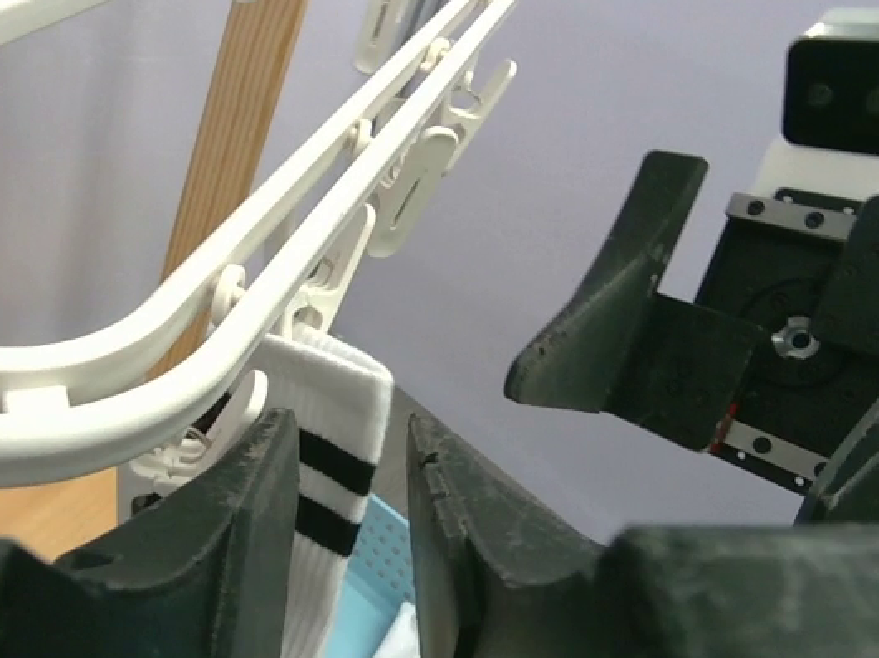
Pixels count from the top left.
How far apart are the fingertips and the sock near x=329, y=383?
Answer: 11 millimeters
